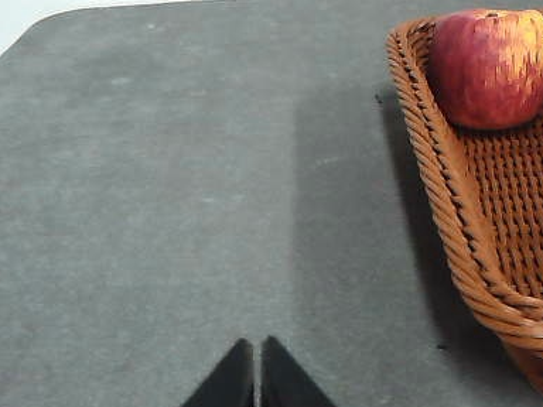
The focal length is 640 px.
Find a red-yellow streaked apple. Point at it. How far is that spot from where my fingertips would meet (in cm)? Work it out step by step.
Where the fingertips would meet: at (263, 357), depth ~ 12.3 cm
Red-yellow streaked apple: at (491, 54), depth ~ 35.6 cm
Forward = object depth - fingertip depth = 35.6 - 12.3 = 23.3 cm
Right of the fingertips ~ 12.8 cm
Down from the fingertips ~ -11.2 cm
Straight-line distance = sqrt(forward**2 + right**2 + down**2) = sqrt(23.3**2 + 12.8**2 + (-11.2)**2) = 28.8 cm
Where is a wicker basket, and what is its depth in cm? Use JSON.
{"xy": [528, 198], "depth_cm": 33.5}
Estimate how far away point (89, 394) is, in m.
0.264
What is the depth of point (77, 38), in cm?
64.8
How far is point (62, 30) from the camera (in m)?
0.676
